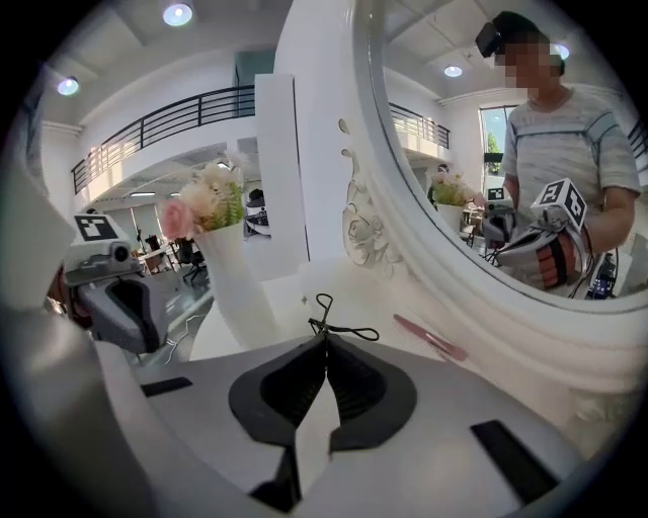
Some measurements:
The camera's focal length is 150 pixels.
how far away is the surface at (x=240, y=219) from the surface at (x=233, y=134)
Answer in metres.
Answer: about 3.604 metres
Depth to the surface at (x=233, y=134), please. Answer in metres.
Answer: about 2.219 metres
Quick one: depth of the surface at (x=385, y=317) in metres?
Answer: about 0.215 metres
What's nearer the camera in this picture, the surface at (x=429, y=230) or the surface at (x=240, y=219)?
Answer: the surface at (x=429, y=230)
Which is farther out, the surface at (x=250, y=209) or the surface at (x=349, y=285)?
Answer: the surface at (x=250, y=209)
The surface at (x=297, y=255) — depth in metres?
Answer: about 1.120 metres
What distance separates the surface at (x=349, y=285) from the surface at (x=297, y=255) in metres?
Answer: about 0.871 metres
